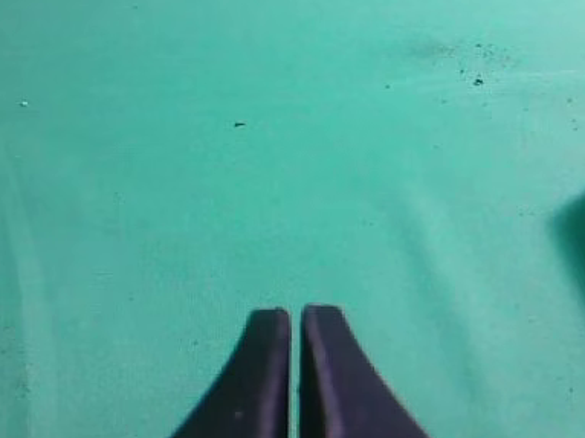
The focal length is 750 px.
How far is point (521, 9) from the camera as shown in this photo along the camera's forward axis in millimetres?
450

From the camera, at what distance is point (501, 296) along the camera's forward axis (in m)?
0.294

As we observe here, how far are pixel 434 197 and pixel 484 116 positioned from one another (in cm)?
6.8

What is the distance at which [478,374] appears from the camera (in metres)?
0.269

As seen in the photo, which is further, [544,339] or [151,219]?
[151,219]

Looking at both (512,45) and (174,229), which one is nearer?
(174,229)

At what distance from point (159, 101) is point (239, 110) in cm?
4.6

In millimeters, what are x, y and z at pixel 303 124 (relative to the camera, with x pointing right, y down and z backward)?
(6, -49, -384)

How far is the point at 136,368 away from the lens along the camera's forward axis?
282 mm

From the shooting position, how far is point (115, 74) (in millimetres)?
430

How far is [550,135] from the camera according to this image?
14.32 inches

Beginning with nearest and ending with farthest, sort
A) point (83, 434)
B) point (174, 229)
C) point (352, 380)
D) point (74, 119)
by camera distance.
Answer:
point (352, 380) → point (83, 434) → point (174, 229) → point (74, 119)

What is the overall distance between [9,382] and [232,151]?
14.9 centimetres

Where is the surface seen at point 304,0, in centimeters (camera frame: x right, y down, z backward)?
(0.8, -14.1, -47.8)

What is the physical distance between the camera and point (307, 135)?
0.376 m

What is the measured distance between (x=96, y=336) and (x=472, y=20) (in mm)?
289

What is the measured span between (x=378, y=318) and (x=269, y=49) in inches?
8.19

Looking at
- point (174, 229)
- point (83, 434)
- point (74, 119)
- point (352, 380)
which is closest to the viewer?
point (352, 380)

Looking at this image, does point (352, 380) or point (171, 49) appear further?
point (171, 49)

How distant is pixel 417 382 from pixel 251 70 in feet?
0.723

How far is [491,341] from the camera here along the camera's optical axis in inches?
10.99

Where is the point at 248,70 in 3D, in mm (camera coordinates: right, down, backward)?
(-25, -85, -423)

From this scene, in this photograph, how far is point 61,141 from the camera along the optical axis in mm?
386
